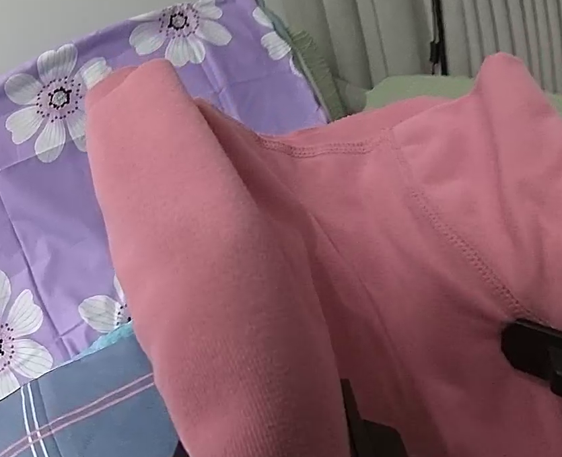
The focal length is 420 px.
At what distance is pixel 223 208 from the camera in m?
0.094

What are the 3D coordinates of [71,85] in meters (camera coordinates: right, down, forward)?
(-0.430, -0.311, 0.749)

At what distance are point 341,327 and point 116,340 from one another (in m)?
0.494

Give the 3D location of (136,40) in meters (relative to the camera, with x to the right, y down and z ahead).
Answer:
(-0.320, -0.430, 0.825)

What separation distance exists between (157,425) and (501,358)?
1.304 feet

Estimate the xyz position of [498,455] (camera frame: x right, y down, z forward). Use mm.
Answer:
(79, 79, 117)

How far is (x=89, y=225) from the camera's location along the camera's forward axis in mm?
722

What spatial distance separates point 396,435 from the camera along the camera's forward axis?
8.7 cm

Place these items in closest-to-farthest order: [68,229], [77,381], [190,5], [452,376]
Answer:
1. [452,376]
2. [77,381]
3. [68,229]
4. [190,5]

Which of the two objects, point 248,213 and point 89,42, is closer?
point 248,213

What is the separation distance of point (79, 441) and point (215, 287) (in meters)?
0.422

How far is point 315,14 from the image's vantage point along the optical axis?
117.4cm

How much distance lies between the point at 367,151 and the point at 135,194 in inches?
4.49

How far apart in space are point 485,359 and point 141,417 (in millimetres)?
405

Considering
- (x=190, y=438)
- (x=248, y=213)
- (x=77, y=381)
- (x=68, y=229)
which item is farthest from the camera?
(x=68, y=229)

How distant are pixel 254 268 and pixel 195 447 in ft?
0.128

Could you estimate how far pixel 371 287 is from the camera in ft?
0.497

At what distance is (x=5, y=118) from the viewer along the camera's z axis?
2.223 ft

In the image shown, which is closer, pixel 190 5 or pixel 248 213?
pixel 248 213

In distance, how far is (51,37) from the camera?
2.619ft

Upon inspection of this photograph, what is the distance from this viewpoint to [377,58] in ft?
3.600

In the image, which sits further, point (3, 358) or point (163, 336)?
point (3, 358)

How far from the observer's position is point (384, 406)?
0.428ft
